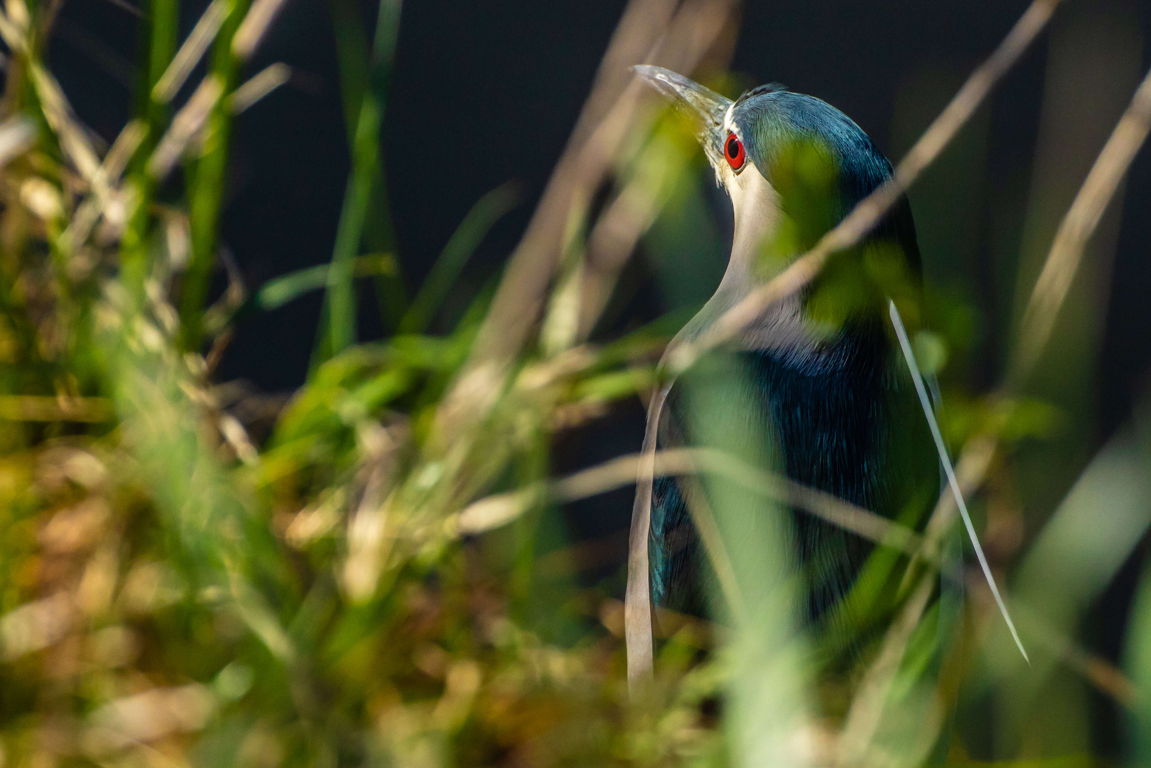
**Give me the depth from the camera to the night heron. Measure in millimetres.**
438

